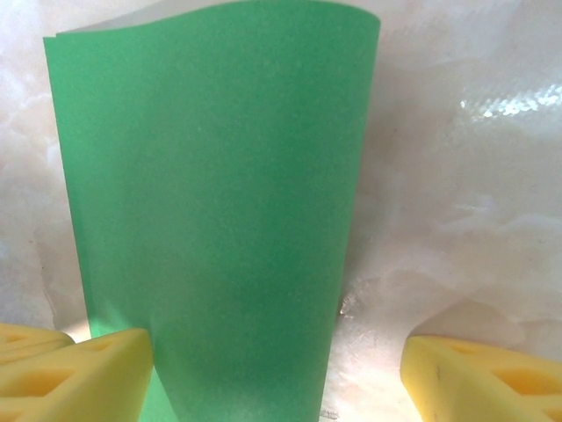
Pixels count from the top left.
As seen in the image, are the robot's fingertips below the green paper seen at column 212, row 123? yes
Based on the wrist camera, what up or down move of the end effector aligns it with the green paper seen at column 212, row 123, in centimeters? up by 6.0
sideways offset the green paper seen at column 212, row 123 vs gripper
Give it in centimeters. left by 1.4
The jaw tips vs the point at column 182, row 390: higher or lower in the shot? higher
